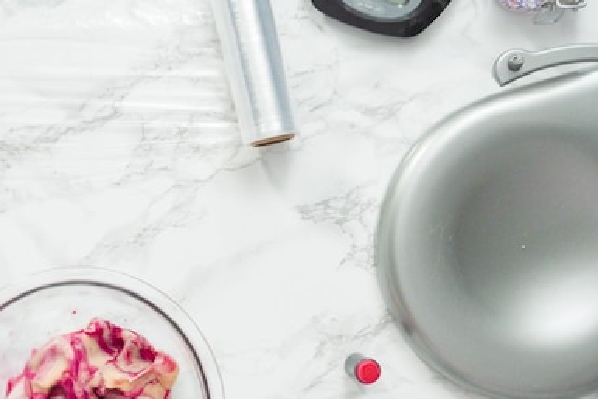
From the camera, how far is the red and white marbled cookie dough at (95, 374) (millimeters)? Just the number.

1028

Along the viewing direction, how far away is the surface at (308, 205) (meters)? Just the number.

1.102

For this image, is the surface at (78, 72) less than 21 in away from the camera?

No.

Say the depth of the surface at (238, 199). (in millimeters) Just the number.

1096

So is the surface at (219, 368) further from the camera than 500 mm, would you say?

Yes.

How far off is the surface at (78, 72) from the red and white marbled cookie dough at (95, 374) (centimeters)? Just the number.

24.7

